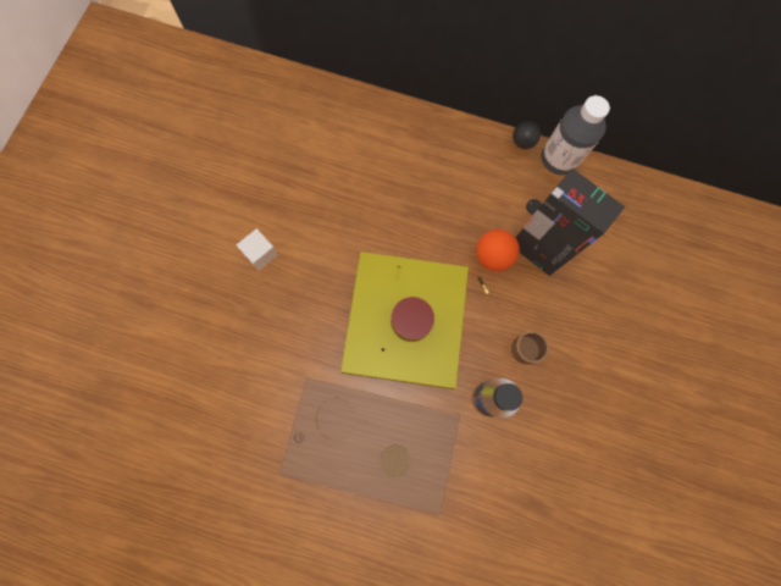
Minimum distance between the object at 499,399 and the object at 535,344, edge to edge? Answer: Around 4.1 cm.
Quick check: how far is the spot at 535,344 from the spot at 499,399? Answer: Around 14.4 cm.
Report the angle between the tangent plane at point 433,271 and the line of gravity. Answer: Around 90 deg.
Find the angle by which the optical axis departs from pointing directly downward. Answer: Around 14 deg.
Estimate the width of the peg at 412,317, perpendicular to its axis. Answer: Around 5.5 cm.
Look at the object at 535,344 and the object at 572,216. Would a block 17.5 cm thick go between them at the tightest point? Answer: No.
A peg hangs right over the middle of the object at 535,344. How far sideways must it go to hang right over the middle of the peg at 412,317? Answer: Around 15.8 cm.
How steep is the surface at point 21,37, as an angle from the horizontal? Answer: Around 90 deg.
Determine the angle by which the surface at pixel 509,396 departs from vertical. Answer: Around 90 deg.
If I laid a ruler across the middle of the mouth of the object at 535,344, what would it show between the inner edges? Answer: Around 3.6 cm.
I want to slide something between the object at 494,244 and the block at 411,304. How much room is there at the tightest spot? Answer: Around 1.7 cm.
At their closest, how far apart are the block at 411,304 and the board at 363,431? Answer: Around 1.6 cm.
